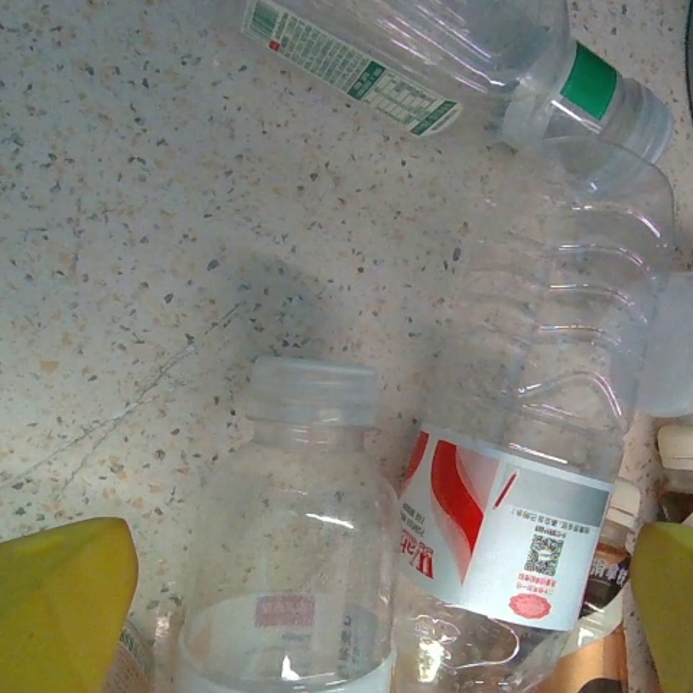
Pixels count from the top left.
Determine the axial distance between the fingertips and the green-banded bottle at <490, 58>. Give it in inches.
approximately 5.0 inches
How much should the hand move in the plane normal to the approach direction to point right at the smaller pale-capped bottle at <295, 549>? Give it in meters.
left by 0.024 meters and down by 0.049 meters
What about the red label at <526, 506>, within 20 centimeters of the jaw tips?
yes
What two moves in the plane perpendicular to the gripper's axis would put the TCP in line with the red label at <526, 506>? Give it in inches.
right by 1.7 inches and down by 1.8 inches
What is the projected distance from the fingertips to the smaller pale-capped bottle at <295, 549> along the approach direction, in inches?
approximately 1.8 inches
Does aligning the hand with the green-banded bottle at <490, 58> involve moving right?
yes
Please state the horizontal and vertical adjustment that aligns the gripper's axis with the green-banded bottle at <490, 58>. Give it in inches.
right by 1.3 inches and up by 2.9 inches
